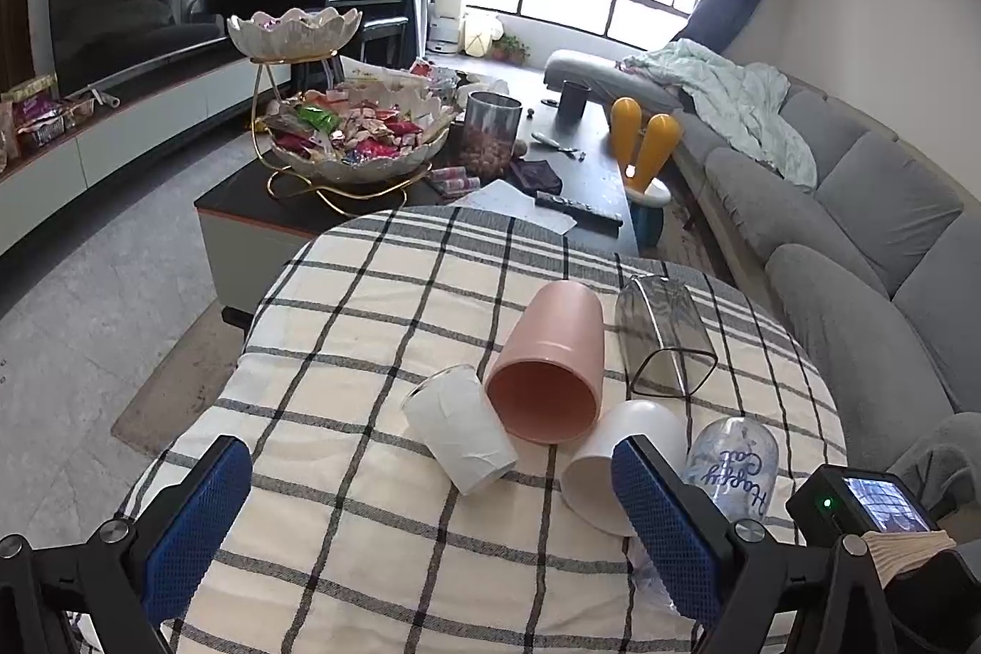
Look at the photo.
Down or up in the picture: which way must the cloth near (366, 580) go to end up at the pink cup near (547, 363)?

up

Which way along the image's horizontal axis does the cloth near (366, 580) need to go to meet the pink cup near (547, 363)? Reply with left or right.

right

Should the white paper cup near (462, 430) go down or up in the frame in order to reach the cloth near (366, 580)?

down

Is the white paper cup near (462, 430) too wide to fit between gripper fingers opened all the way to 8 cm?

no

